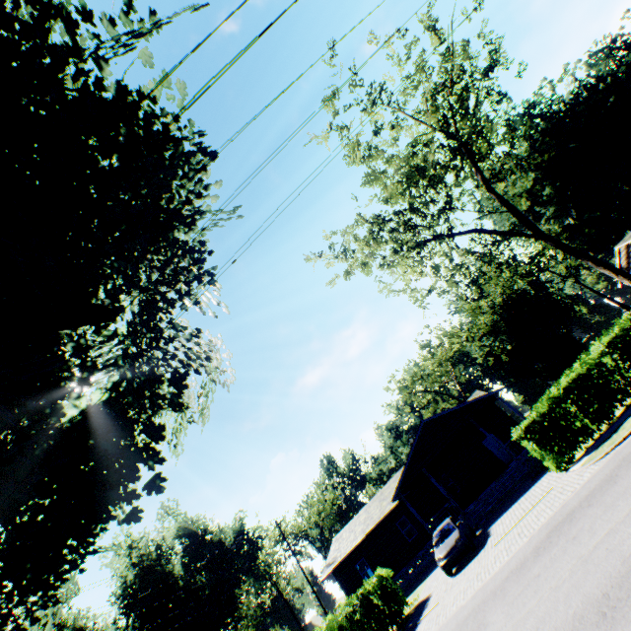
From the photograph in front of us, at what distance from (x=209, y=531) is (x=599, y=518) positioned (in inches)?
3005

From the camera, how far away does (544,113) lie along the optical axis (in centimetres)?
5209

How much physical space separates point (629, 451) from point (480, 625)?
6389 mm

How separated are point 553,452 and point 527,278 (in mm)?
58559

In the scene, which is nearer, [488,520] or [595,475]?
[595,475]

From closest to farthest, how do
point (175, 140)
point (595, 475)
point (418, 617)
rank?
point (175, 140), point (595, 475), point (418, 617)

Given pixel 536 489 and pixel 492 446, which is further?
pixel 492 446

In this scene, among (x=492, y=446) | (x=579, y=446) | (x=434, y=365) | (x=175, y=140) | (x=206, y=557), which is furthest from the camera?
(x=206, y=557)

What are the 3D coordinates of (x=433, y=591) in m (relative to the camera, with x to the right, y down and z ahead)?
(5.98, 13.99, 16.02)

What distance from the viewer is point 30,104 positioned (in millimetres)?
6297

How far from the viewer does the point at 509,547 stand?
1105 cm

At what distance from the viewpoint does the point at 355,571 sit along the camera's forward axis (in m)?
26.7

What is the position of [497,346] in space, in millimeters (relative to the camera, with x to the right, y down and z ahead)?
(30684, 5239, 53219)

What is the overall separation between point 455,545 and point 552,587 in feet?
34.3

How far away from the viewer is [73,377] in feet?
31.6

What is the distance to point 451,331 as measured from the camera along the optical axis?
69000 millimetres

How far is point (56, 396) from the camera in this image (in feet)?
30.6

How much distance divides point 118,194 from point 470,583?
1741 cm

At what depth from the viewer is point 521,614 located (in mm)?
6719

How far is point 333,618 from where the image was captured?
48.7 ft

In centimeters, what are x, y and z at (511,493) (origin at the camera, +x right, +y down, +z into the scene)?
(1182, 1074, 1905)

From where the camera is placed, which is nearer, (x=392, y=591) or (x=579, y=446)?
(x=579, y=446)

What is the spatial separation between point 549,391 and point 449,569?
2795 cm
